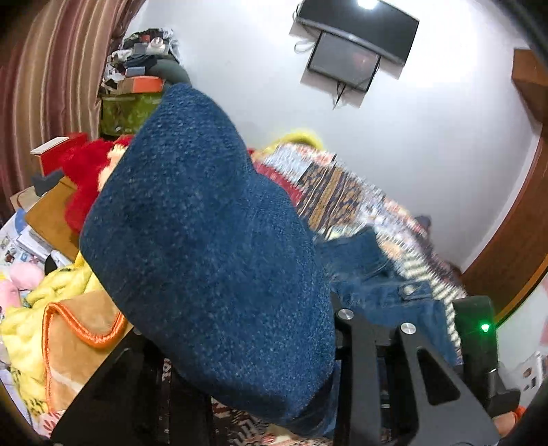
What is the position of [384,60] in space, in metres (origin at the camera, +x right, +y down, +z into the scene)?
(0.718, -1.042, 0.936)

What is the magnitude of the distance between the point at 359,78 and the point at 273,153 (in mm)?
938

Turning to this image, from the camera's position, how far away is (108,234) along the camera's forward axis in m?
0.042

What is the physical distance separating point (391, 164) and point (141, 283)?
5.319ft

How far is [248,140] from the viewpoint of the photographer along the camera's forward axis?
1453 millimetres

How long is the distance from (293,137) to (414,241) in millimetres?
1077

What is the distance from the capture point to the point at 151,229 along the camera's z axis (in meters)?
0.044

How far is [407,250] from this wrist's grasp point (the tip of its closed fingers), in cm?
44.0

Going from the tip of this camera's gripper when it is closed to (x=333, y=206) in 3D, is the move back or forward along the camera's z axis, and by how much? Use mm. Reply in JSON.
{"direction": "forward", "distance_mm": 416}

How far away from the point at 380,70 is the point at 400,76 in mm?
151

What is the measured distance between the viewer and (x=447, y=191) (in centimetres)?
130.6

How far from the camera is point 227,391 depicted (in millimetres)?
46

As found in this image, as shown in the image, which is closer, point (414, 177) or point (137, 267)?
point (137, 267)

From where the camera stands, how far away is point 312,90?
1177 millimetres

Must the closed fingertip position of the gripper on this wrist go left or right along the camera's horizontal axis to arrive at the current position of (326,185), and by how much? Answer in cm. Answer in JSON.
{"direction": "right", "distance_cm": 15.1}

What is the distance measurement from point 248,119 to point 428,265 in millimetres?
1377

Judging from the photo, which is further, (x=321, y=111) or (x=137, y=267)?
(x=321, y=111)

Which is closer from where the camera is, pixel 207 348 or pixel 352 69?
pixel 207 348

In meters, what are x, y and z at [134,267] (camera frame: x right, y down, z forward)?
(-0.035, 0.012, 0.043)

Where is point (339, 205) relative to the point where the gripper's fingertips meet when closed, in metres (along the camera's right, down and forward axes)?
(0.177, -0.076, 0.426)

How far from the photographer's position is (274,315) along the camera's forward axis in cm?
5.7

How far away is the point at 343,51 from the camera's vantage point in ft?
3.046

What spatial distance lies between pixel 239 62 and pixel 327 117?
72.4cm

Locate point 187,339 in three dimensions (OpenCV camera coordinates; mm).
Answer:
(-23, 31, 45)

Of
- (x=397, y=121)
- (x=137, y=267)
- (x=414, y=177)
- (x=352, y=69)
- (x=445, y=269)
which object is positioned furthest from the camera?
(x=414, y=177)

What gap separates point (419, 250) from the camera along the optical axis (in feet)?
1.592

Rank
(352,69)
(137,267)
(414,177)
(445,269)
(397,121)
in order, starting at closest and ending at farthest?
(137,267)
(445,269)
(352,69)
(397,121)
(414,177)
